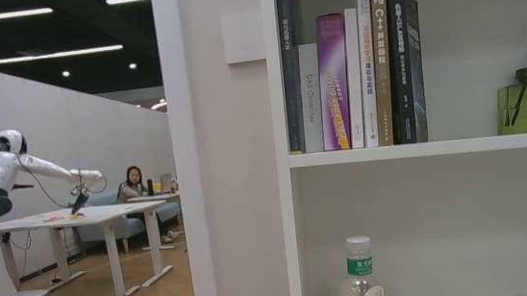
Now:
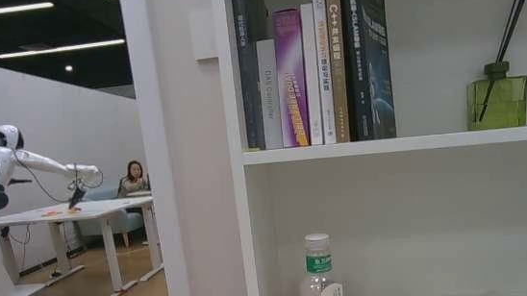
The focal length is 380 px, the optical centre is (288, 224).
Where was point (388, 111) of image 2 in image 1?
[423, 115]
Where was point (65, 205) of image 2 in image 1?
[68, 210]
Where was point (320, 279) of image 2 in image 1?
[361, 281]
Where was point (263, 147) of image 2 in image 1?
[304, 150]
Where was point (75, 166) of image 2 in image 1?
[79, 171]
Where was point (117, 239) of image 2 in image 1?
[118, 245]
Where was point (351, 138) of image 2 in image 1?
[394, 142]
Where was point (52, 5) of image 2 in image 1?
[51, 11]
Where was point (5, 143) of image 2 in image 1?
[8, 148]
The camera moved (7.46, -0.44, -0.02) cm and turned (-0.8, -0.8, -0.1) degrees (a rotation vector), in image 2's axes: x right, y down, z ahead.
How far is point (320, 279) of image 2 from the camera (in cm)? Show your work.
Same point in image 1: (361, 281)
Lens distortion: small
With the camera's turn undone = (361, 281) rotated by (0.8, 0.8, 0.1) degrees = (366, 276)
Parallax in x = 366 − 320 = 46 px
Pixels from centre = 366 − 288 = 78 px
Depth = (focal length × move right − pixels from centre × move ahead) / parallax = (380 × 7.46 − 78 × (-0.02)) / 46 = (2834.8 − (-1.56)) / 46 = 2836.36 / 46 = 61.7 cm
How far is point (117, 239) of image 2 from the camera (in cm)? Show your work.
Same point in image 1: (118, 245)
Lens distortion: small
With the camera's turn undone = (118, 245) rotated by (0.8, 0.8, 0.1) degrees = (124, 239)
Parallax in x = 124 − 117 = 7 px, too small to triangulate
Estimated depth ≈ 492.9 cm
